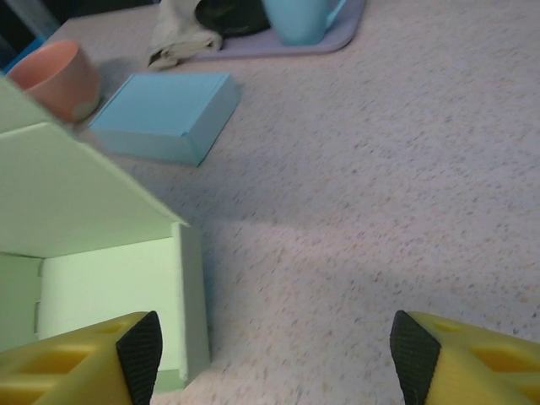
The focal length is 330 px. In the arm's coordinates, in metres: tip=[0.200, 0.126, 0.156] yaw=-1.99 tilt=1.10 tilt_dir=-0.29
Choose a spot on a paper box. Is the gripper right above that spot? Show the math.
Paper box: at (94, 252)
Where the gripper would land: (334, 392)
Gap right in the picture ≈ -0.193 m
Gap up in the picture ≈ 0.111 m
Picture right, in the arm's axes = (cos(yaw), sin(yaw)) = (cos(-1.99), sin(-1.99)) = (-0.407, -0.913)
Picture up, in the arm's axes = (-sin(yaw), cos(yaw)) = (0.913, -0.407)
Move = gap right × picture right + gap up × picture up = -0.193 × (-0.407, -0.913) + 0.111 × (0.913, -0.407) = (0.180, 0.131) m
New position = tip + move = (0.200, 0.126) + (0.180, 0.131) = (0.380, 0.257) m
Distance to move = √(0.180² + 0.131²) = 0.223 m
Lined up (within 0.02 m)? 0.223 ≥ 0.02, so no
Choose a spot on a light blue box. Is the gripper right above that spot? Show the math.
Light blue box: at (170, 117)
Where the gripper would land: (334, 392)
Gap right in the picture ≈ -0.141 m
Gap up in the picture ≈ 0.260 m
Picture right, in the arm's axes = (cos(yaw), sin(yaw)) = (cos(-1.99), sin(-1.99)) = (-0.407, -0.913)
Picture up, in the arm's axes = (-sin(yaw), cos(yaw)) = (0.913, -0.407)
Move = gap right × picture right + gap up × picture up = -0.141 × (-0.407, -0.913) + 0.260 × (0.913, -0.407) = (0.295, 0.023) m
New position = tip + move = (0.200, 0.126) + (0.295, 0.023) = (0.495, 0.149) m
Distance to move = √(0.295² + 0.023²) = 0.296 m
Lined up (within 0.02 m)? 0.296 ≥ 0.02, so no
